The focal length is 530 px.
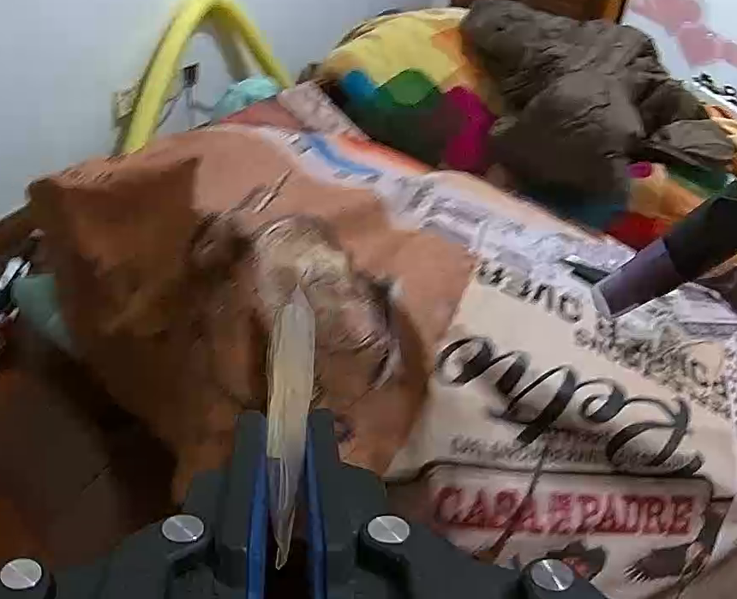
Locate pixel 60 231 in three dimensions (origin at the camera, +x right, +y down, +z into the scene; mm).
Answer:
(-324, -73, 486)

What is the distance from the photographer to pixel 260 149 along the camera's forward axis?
1.761 ft

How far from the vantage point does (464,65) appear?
2.926 feet

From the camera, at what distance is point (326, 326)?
436 mm

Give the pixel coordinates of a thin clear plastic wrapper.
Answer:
(290, 377)

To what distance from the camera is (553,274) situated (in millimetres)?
567

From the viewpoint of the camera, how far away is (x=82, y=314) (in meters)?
0.526

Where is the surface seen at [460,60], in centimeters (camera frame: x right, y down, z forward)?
(18.2, -43.9, 89.7)

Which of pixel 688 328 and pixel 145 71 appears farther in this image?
pixel 145 71

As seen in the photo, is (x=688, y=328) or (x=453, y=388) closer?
(x=453, y=388)

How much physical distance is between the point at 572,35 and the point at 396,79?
1.077 feet

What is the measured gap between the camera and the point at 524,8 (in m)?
0.862

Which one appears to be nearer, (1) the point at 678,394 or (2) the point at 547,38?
(1) the point at 678,394

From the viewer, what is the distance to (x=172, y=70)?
3.828ft

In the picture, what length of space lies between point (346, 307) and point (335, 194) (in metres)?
0.146

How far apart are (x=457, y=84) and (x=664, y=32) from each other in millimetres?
1694

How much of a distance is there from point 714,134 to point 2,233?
4.790 feet

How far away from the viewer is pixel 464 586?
0.217 ft
